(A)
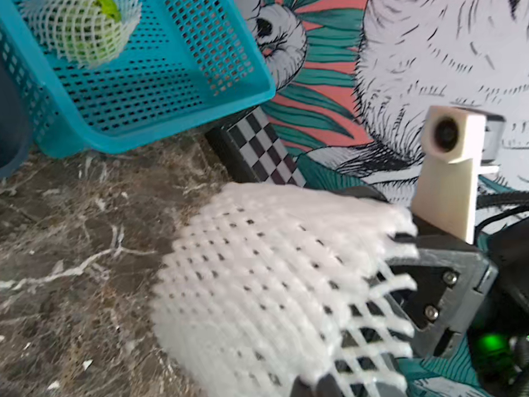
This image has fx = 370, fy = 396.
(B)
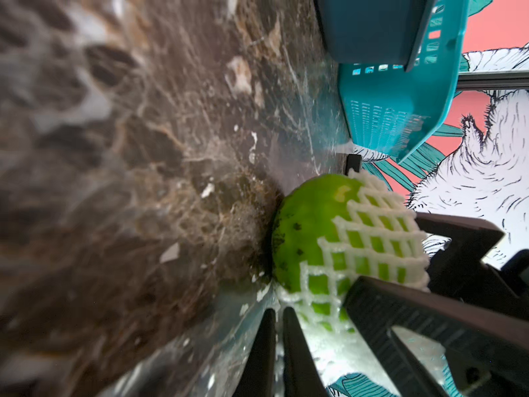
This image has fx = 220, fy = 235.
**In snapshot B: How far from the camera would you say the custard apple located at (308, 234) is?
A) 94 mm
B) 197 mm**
A)

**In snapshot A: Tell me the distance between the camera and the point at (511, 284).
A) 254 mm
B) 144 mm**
A)

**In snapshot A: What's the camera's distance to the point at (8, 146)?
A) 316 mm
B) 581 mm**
A)

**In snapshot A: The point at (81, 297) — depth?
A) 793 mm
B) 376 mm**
B)

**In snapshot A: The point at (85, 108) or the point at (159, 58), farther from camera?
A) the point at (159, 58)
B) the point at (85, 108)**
A)

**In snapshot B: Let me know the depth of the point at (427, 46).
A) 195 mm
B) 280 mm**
A)

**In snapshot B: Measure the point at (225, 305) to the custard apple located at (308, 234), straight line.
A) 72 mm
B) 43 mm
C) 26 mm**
B)

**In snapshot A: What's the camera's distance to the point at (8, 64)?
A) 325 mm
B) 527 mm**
A)

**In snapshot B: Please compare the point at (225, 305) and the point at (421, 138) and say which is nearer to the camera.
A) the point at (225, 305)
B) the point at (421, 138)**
A)

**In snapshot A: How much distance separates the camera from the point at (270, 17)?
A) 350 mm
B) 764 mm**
B)

